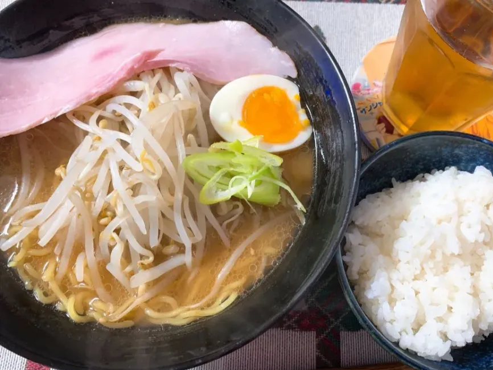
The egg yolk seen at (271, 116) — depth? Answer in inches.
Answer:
11.9 in
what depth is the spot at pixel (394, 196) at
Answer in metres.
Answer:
0.299 m
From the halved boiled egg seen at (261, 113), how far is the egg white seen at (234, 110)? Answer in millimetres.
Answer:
15 mm
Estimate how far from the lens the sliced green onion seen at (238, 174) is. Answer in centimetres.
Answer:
28.2 cm
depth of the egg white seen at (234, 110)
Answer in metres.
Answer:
0.300 m
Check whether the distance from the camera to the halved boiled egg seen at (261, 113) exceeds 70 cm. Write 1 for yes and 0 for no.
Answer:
0
